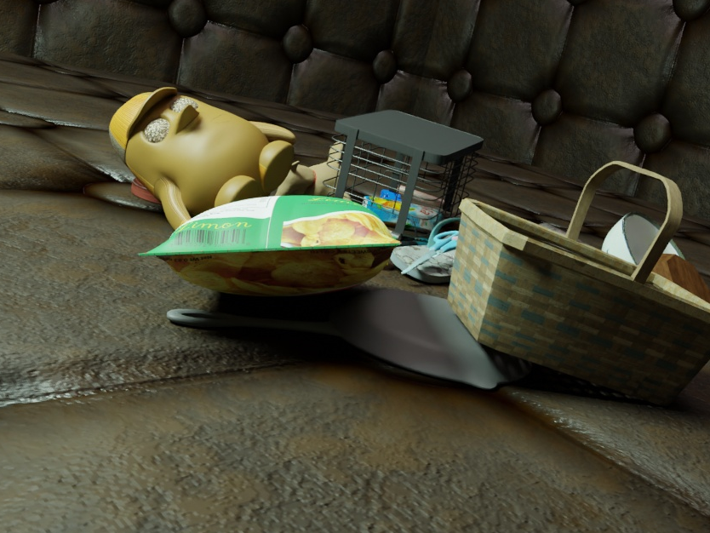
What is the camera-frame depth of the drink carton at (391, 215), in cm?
123.3
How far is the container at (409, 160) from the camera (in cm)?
112.4
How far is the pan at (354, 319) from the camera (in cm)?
70.1
